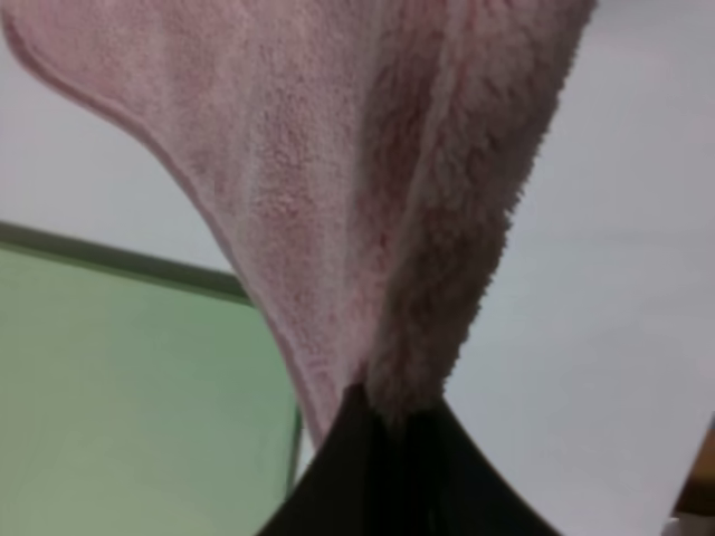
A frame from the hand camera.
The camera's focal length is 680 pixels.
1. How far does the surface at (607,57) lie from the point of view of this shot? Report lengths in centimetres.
26.9 cm
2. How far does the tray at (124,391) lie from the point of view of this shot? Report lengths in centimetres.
40.1 cm
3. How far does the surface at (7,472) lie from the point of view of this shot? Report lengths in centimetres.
45.5 cm
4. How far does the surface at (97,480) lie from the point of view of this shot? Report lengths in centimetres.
44.2 cm
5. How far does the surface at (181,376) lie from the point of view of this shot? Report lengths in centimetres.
38.8 cm
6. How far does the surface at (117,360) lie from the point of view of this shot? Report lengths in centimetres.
39.1 cm
